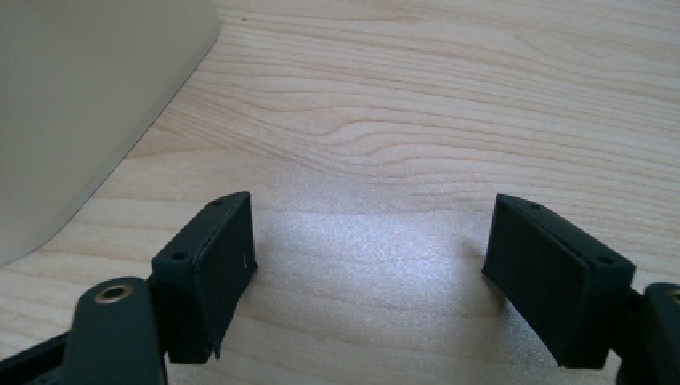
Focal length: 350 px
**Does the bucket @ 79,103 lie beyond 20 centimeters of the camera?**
no

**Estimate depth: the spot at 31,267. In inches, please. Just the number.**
4.1

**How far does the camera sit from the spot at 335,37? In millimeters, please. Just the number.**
157

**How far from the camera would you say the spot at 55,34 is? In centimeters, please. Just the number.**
9.7

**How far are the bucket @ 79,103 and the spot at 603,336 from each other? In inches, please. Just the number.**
5.9

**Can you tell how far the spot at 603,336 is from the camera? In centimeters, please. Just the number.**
6.2

